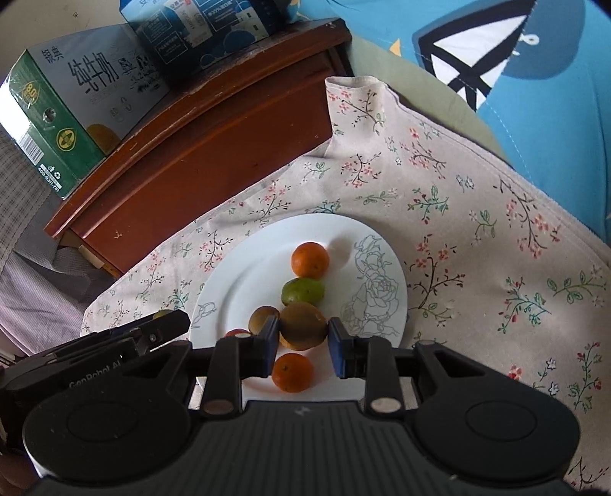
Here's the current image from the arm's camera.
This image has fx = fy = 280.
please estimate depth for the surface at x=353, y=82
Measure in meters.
roughly 0.25 m
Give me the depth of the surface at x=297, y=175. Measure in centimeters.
roughly 35 cm
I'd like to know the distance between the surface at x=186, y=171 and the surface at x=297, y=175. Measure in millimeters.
roughly 143 mm
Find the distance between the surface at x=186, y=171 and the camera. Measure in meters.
roughly 0.33 m
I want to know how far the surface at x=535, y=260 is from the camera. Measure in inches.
roughly 5 in
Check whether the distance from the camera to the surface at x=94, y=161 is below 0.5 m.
yes
